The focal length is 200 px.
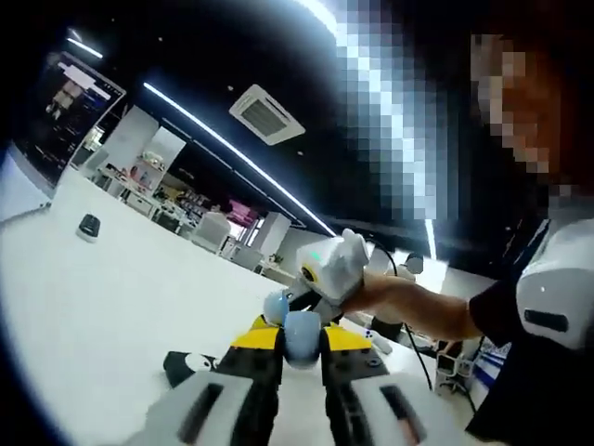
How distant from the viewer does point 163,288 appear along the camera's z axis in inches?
10.33

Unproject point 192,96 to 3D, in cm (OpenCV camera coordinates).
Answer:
(-180.8, -231.8, 226.4)

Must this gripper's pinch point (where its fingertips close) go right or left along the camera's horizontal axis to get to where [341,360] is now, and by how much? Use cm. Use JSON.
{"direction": "right", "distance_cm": 2.0}

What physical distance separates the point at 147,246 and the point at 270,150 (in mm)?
3314

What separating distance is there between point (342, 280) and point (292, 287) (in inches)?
3.58

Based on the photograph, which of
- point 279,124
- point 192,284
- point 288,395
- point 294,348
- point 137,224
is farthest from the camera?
point 279,124

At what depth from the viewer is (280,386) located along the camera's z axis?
0.18m

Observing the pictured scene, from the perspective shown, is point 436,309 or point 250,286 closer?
point 436,309

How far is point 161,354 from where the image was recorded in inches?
4.85

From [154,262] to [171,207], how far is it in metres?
3.06

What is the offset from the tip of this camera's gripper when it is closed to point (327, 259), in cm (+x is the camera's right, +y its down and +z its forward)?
(3.0, -2.5, 7.9)

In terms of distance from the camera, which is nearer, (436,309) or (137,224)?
(436,309)

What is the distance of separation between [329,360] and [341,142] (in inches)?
107.23

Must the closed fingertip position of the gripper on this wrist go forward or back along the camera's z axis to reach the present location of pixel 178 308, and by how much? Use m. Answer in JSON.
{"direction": "forward", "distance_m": 0.110}

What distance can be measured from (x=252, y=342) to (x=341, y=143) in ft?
8.94

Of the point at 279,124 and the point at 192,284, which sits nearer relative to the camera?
the point at 192,284

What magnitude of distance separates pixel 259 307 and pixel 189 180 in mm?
5935

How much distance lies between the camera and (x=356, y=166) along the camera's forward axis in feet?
8.98

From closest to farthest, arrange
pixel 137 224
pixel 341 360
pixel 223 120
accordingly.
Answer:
pixel 341 360 < pixel 137 224 < pixel 223 120

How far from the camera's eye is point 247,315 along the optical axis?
0.39m

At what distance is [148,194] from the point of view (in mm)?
2755

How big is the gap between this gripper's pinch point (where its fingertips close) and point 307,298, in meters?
0.14

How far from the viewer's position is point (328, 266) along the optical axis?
0.656ft

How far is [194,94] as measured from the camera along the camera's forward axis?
2209 millimetres

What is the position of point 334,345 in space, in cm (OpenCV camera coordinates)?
(1.6, 5.2, 8.1)

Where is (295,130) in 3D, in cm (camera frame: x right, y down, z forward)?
(-6.9, -136.8, 229.9)

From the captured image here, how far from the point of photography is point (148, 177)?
266.9cm
